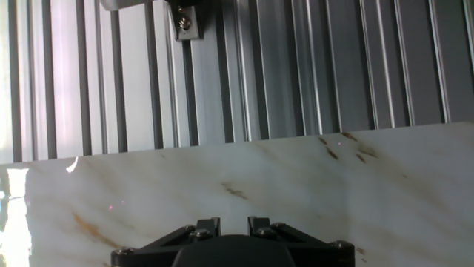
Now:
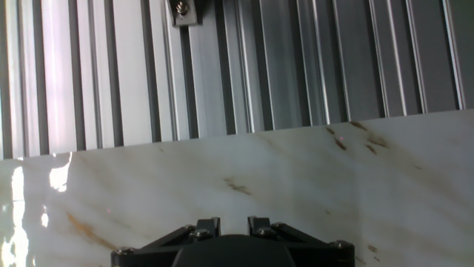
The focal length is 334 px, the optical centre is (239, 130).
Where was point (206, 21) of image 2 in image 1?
[207, 35]
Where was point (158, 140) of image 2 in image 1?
[160, 147]
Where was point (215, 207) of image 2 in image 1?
[213, 209]
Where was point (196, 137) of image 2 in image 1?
[196, 145]
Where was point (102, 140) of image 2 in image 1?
[107, 145]
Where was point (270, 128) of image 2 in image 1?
[266, 137]
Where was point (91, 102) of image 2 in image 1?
[97, 109]
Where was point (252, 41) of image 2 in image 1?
[250, 53]
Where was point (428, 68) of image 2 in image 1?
[416, 82]
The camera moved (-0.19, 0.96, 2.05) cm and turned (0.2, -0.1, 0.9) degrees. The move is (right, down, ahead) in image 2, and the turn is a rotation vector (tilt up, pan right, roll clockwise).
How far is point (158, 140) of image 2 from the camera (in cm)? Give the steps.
Match in image 1: (160, 147)
Lens distortion: small
With the camera's turn undone = (160, 147) rotated by (-0.2, 0.1, -0.9) degrees = (161, 149)
Shift in y = 149 − 140 = 9 px, too small to triangulate
Estimated depth ≈ 35.2 cm
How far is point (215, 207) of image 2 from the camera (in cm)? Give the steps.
Match in image 1: (213, 209)
Lens distortion: small
With the camera's turn undone = (213, 209) rotated by (-0.2, 0.1, -0.9) degrees = (215, 211)
Shift in y = 211 − 207 = 4 px, too small to triangulate
Estimated depth ≈ 34.2 cm
